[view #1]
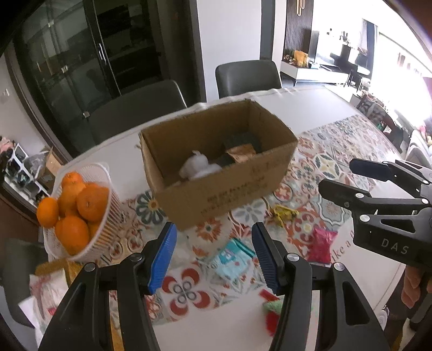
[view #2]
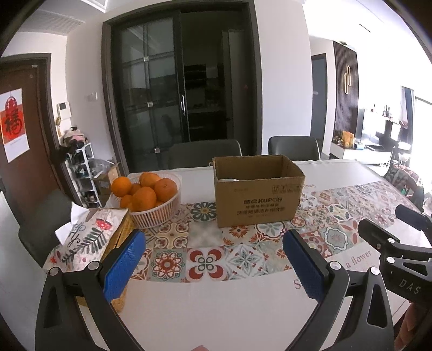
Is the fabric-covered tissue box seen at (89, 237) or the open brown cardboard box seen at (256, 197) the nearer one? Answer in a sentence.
Out of the fabric-covered tissue box seen at (89, 237) and the open brown cardboard box seen at (256, 197), closest to the camera is the fabric-covered tissue box.
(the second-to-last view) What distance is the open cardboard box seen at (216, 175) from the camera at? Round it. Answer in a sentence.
The z-distance from the camera to the open cardboard box seen at (216, 175) is 0.21 metres.
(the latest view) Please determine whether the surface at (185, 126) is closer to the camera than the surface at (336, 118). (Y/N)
Y
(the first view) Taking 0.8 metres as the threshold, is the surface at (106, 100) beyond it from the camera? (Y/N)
Y
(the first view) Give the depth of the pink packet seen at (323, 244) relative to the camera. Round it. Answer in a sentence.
From the lens, the pink packet seen at (323, 244) is about 0.26 metres away.
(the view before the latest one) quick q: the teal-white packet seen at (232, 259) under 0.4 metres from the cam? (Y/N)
Y
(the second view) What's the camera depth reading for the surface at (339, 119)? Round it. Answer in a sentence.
The distance from the camera to the surface at (339, 119) is 2.20 metres.
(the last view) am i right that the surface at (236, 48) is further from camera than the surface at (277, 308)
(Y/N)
Y
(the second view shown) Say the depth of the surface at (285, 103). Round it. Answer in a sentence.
Seen from the camera, the surface at (285, 103) lies at a depth of 1.42 metres.
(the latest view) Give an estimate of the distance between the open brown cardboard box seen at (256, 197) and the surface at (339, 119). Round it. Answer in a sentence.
The distance separating the open brown cardboard box seen at (256, 197) and the surface at (339, 119) is roughly 3.04 metres.
